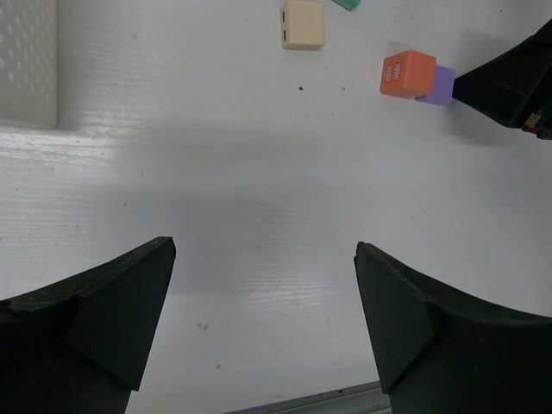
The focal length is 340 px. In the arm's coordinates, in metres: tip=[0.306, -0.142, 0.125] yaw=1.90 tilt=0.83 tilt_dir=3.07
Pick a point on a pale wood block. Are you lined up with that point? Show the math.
Pale wood block: at (302, 16)
Spot straight below the gripper: (209, 213)
Error right in the image ≈ 0.065 m
Error up in the image ≈ 0.142 m
Image right, in the arm's axes = (cos(yaw), sin(yaw)) = (cos(1.90), sin(1.90)) = (-0.323, 0.946)
Image up, in the arm's axes = (-sin(yaw), cos(yaw)) = (-0.946, -0.323)
Move = error right × image right + error up × image up = 0.065 × (-0.323, 0.946) + 0.142 × (-0.946, -0.323) = (-0.155, 0.016) m
Target = tip + move = (0.306, -0.142) + (-0.155, 0.016) = (0.151, -0.126) m
Distance to move = √((-0.155)² + 0.016²) = 0.156 m
Lined up (within 0.02 m)? 0.156 ≥ 0.02, so no
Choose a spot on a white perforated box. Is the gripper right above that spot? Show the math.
White perforated box: at (28, 21)
Spot straight below the gripper: (209, 213)
Error right in the image ≈ -0.092 m
Error up in the image ≈ 0.101 m
Image right, in the arm's axes = (cos(yaw), sin(yaw)) = (cos(1.90), sin(1.90)) = (-0.323, 0.946)
Image up, in the arm's axes = (-sin(yaw), cos(yaw)) = (-0.946, -0.323)
Move = error right × image right + error up × image up = -0.092 × (-0.323, 0.946) + 0.101 × (-0.946, -0.323) = (-0.066, -0.120) m
Target = tip + move = (0.306, -0.142) + (-0.066, -0.120) = (0.240, -0.262) m
Distance to move = √((-0.066)² + (-0.120)²) = 0.137 m
Lined up (within 0.02 m)? 0.137 ≥ 0.02, so no
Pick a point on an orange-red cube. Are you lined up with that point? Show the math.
Orange-red cube: at (409, 71)
Spot straight below the gripper: (209, 213)
Error right in the image ≈ 0.153 m
Error up in the image ≈ 0.110 m
Image right, in the arm's axes = (cos(yaw), sin(yaw)) = (cos(1.90), sin(1.90)) = (-0.323, 0.946)
Image up, in the arm's axes = (-sin(yaw), cos(yaw)) = (-0.946, -0.323)
Move = error right × image right + error up × image up = 0.153 × (-0.323, 0.946) + 0.110 × (-0.946, -0.323) = (-0.153, 0.109) m
Target = tip + move = (0.306, -0.142) + (-0.153, 0.109) = (0.153, -0.033) m
Distance to move = √((-0.153)² + 0.109²) = 0.188 m
Lined up (within 0.02 m)? 0.188 ≥ 0.02, so no
